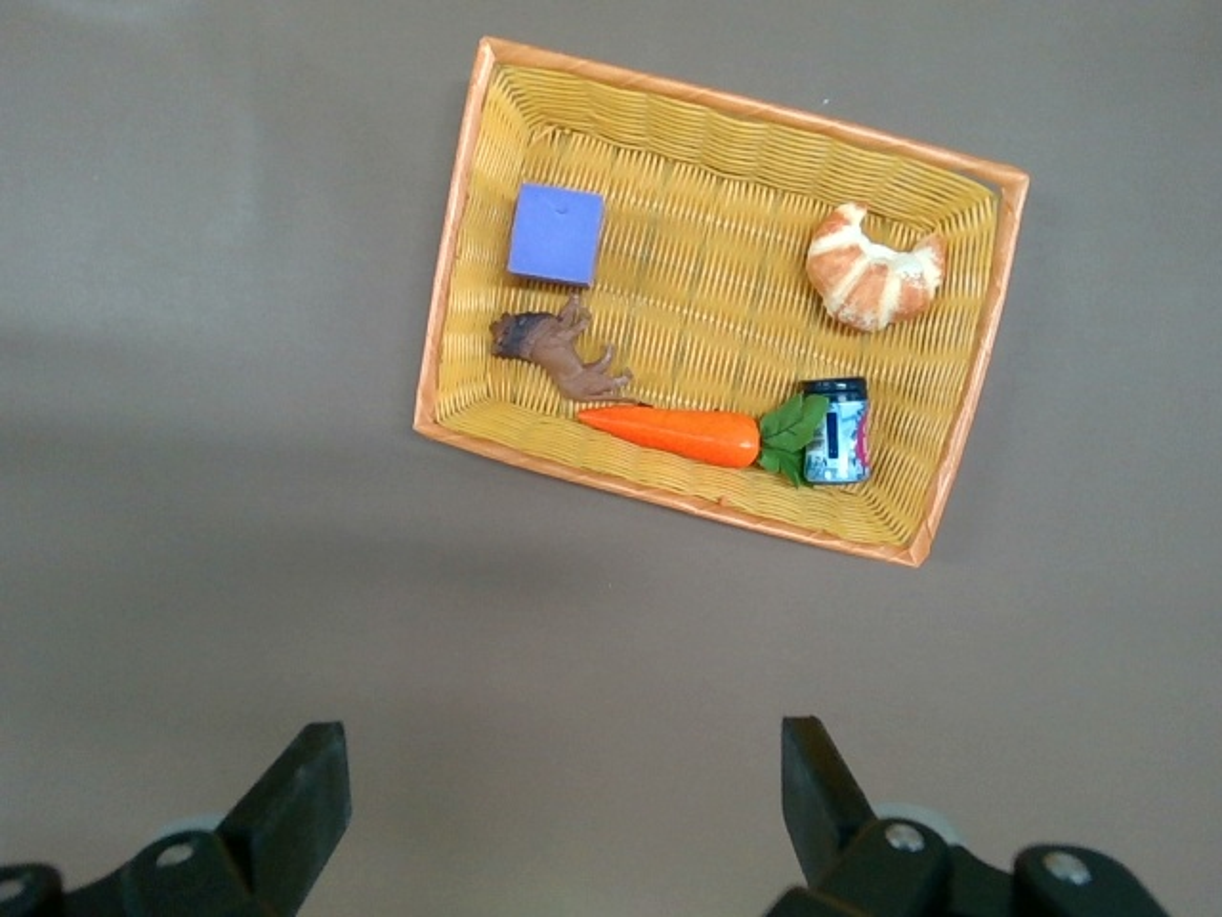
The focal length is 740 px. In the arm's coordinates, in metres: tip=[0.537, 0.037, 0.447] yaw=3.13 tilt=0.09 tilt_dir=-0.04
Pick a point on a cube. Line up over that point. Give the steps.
Cube: pixel (558, 220)
Spot straight below the gripper: (645, 482)
Error right in the picture ≈ -0.059 m
Error up in the picture ≈ 0.187 m
Picture right, in the arm's axes = (cos(yaw), sin(yaw)) = (cos(3.13), sin(3.13)) = (-1.000, 0.012)
Picture up, in the arm's axes = (-sin(yaw), cos(yaw)) = (-0.012, -1.000)
Move = error right × picture right + error up × picture up = -0.059 × (-1.000, 0.012) + 0.187 × (-0.012, -1.000) = (0.057, -0.188) m
New position = tip + move = (0.537, 0.037) + (0.057, -0.188) = (0.594, -0.151) m
Length of the move = √(0.057² + (-0.188)²) = 0.196 m
Lined up to begin with (within 0.02 m)? 0.196 ≥ 0.02, so no
